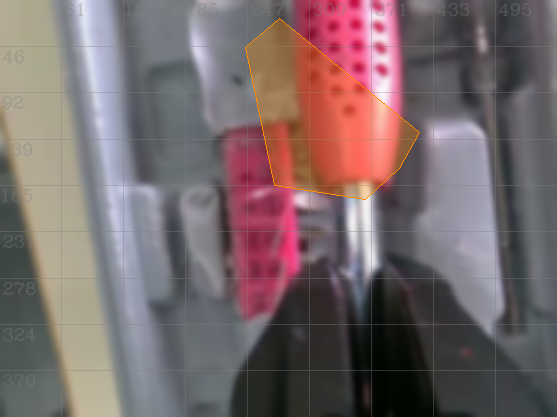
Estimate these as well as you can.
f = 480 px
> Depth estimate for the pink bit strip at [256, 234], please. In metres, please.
~0.119 metres.
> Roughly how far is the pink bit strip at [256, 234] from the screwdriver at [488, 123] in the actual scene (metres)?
~0.063 metres.
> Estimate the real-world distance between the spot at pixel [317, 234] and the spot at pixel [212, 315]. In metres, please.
~0.036 metres.
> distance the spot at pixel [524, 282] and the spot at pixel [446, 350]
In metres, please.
~0.065 metres.
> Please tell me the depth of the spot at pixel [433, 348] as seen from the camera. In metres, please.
~0.062 metres.
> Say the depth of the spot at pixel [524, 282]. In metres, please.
~0.114 metres.
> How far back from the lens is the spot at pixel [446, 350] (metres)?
~0.062 metres.
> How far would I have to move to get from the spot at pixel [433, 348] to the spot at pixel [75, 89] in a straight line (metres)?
~0.105 metres.
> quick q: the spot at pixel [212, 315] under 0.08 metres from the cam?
No.
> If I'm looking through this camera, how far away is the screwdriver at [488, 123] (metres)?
~0.114 metres.
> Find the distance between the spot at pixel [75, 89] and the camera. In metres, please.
~0.124 metres.
